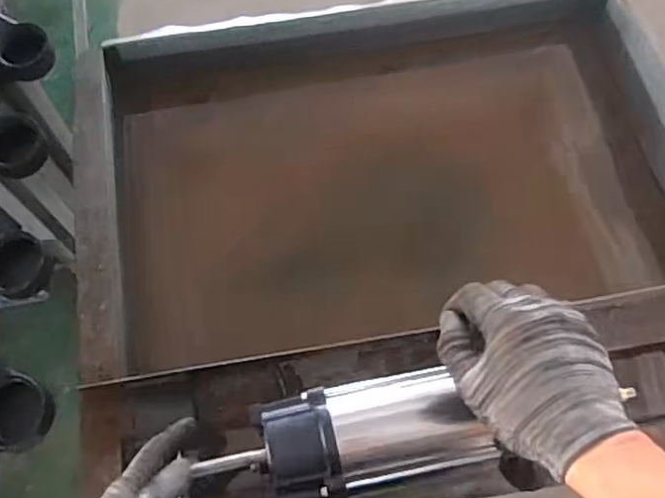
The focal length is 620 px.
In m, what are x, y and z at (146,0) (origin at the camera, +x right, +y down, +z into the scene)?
(-0.544, -0.724, 1.685)

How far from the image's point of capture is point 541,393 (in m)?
0.430

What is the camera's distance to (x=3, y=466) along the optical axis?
1.267 metres

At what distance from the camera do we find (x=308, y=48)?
90.6 cm

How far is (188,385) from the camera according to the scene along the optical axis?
64.3cm

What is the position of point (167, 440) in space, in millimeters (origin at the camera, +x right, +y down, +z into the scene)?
(-144, 161, 548)

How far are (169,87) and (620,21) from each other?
0.622 m

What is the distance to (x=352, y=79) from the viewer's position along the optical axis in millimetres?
930

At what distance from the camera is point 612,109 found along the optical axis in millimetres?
936

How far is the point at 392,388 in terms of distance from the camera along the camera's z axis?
0.588 m

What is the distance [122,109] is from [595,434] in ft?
2.225

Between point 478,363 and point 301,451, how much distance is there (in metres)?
0.176

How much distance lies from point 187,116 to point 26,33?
0.852 feet

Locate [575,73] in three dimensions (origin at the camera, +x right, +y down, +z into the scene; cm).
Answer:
(35.6, -26.5, 94.3)

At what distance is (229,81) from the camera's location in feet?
2.930

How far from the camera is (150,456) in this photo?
1.727 ft
